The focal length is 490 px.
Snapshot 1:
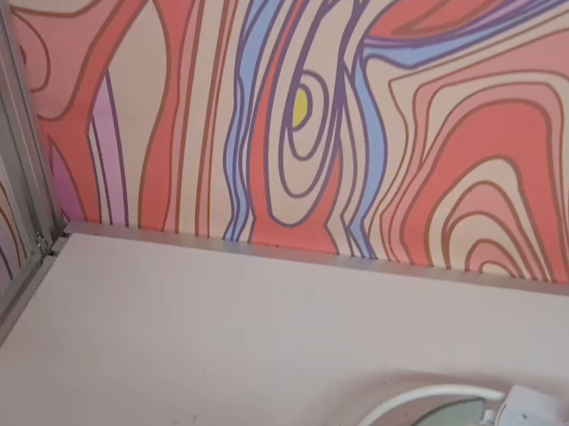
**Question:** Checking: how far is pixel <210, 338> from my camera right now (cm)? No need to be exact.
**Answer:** About 41 centimeters.

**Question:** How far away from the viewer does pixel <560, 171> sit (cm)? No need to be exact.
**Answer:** About 48 centimeters.

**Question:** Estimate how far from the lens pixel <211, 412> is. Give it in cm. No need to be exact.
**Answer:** About 35 centimeters.

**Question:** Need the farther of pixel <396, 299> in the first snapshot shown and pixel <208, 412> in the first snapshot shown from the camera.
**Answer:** Pixel <396, 299> in the first snapshot shown.

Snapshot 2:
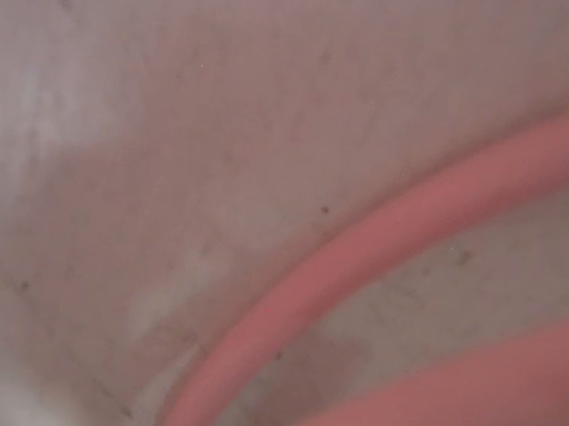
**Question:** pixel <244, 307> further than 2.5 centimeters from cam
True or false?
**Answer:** True.

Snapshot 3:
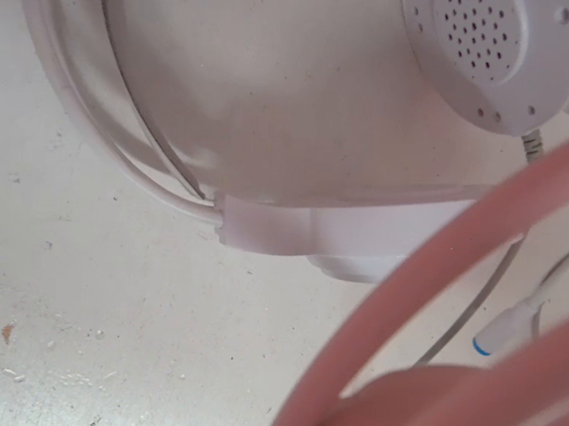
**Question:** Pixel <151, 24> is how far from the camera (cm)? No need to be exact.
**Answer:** About 22 centimeters.

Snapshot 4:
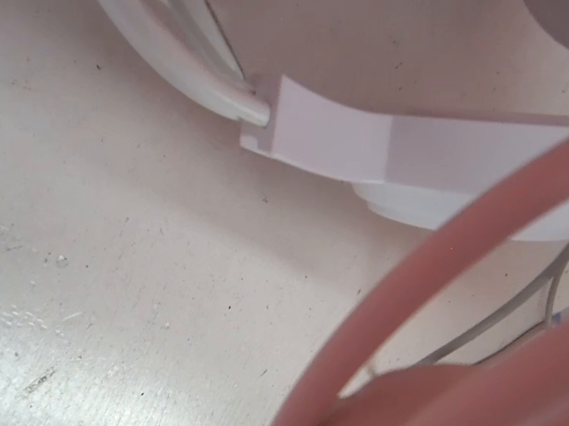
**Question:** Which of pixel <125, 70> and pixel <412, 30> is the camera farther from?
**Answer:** Pixel <412, 30>.

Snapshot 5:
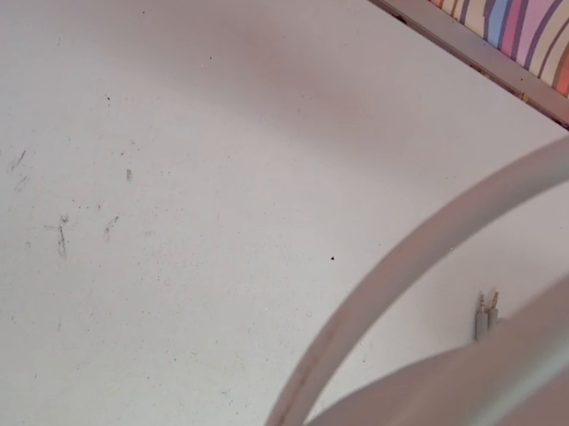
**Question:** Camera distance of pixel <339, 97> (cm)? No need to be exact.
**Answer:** About 37 centimeters.

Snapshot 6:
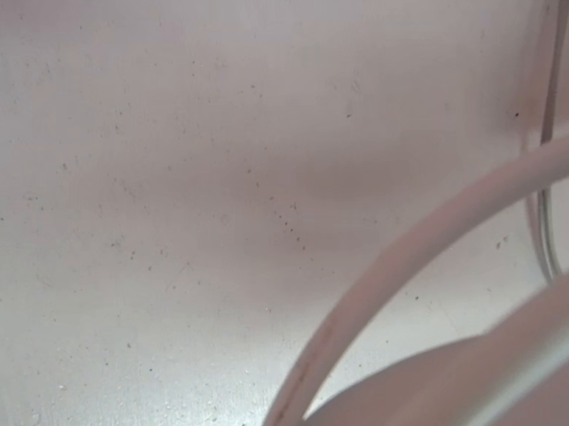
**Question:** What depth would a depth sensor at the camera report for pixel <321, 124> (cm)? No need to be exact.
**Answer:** About 22 centimeters.

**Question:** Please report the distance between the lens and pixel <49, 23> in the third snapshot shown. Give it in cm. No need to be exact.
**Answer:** About 21 centimeters.

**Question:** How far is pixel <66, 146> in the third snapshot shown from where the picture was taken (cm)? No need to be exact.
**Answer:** About 21 centimeters.

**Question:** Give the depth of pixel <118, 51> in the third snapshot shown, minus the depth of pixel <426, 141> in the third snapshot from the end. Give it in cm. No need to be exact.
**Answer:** 8 centimeters.

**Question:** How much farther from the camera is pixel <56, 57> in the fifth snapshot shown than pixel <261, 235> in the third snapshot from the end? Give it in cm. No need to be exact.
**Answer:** 7 centimeters.

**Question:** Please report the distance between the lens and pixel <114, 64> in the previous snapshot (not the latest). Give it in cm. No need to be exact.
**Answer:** About 29 centimeters.

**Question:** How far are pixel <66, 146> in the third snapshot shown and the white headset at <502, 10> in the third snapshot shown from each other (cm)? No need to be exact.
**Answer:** About 19 centimeters.

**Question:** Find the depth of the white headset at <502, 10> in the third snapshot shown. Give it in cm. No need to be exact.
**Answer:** About 22 centimeters.

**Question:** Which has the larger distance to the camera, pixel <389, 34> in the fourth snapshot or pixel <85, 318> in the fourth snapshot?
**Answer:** Pixel <389, 34> in the fourth snapshot.

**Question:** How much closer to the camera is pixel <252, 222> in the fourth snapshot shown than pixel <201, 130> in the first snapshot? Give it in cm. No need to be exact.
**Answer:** 28 centimeters.

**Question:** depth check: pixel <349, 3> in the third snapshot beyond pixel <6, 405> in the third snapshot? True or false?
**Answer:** True.

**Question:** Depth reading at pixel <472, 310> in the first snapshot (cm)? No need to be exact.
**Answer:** About 46 centimeters.

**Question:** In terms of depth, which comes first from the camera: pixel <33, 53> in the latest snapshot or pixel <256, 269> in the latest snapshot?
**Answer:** Pixel <33, 53> in the latest snapshot.

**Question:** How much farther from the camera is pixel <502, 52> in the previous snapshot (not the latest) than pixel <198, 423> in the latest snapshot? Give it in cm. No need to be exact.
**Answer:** 25 centimeters.

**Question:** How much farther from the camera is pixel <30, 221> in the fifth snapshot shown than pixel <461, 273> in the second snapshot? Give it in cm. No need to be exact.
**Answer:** 20 centimeters.

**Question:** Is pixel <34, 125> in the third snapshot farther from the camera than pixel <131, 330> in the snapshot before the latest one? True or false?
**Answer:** False.

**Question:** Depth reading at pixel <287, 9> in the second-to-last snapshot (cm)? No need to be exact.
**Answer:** About 35 centimeters.

